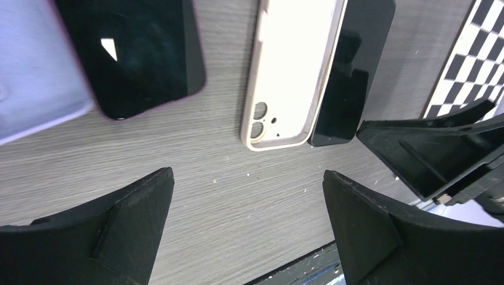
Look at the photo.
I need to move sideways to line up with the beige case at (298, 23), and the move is 4.0 cm right.
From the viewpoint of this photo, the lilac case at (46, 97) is 13.8 cm away.
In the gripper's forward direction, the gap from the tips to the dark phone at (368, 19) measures 15.4 cm.
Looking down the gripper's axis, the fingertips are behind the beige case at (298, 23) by 11.8 cm.
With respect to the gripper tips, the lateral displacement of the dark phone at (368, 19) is 11.0 cm right.
